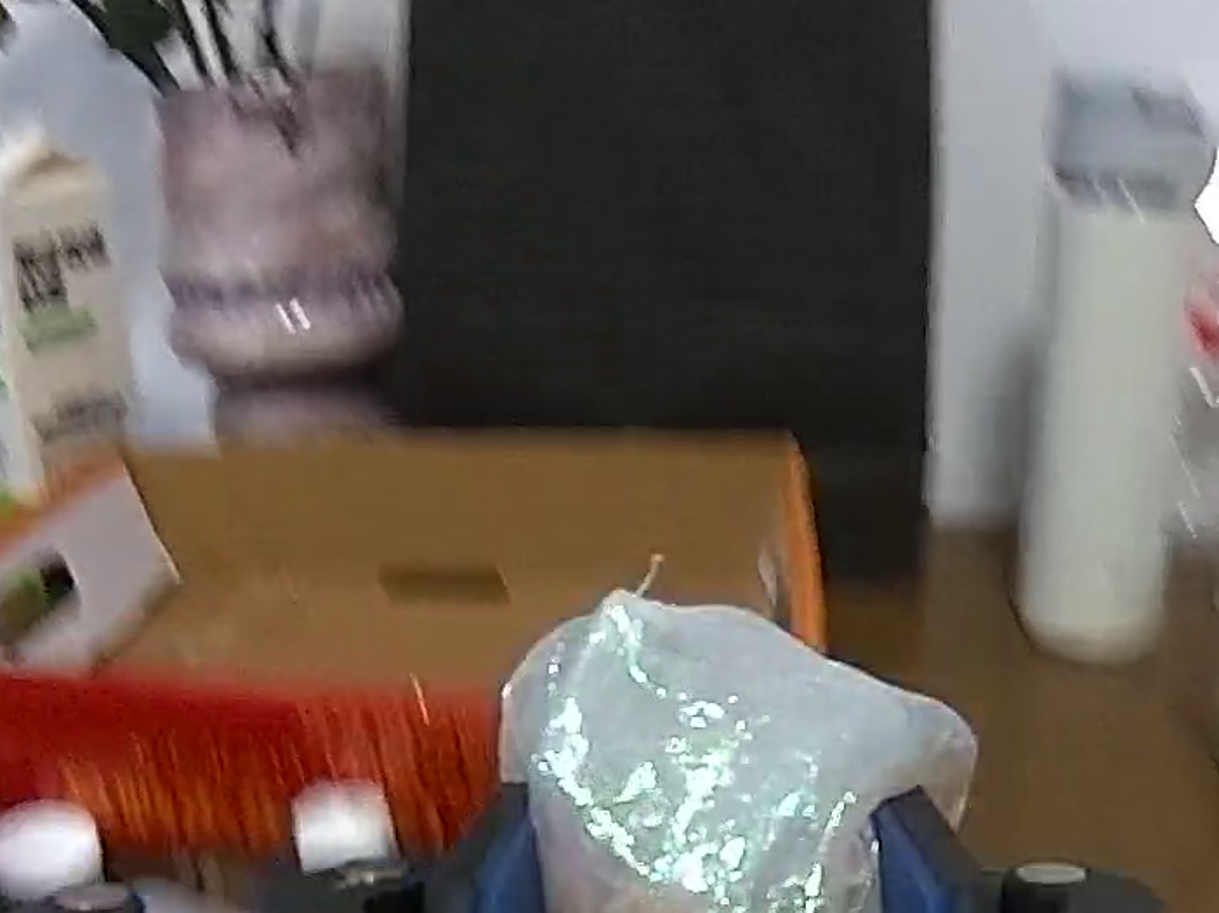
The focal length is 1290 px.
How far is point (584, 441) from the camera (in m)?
0.568
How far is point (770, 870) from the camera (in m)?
0.126
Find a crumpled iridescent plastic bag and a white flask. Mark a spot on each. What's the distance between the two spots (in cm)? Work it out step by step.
Crumpled iridescent plastic bag: pixel (709, 821), depth ≈ 12.9 cm
White flask: pixel (1106, 370), depth ≈ 49.7 cm
Difference in the image plane ≈ 17.8 cm
Depth difference = 49.7 − 12.9 = 36.8 cm
Total distance = √(difference in the image plane² + depth difference²) = √(17.8² + 36.8²) = 40.9 cm
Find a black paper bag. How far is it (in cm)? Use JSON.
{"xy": [665, 160], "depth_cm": 56.4}
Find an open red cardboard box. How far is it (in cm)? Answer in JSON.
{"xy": [342, 644], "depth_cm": 53.5}
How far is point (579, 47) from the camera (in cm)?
55.8
